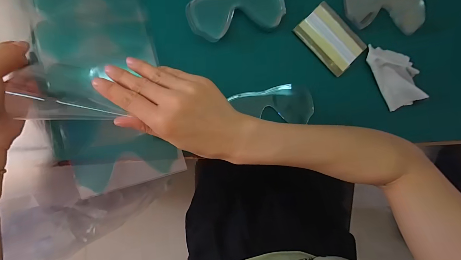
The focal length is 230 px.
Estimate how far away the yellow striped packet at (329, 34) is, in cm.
36.1
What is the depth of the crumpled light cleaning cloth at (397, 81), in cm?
36.2
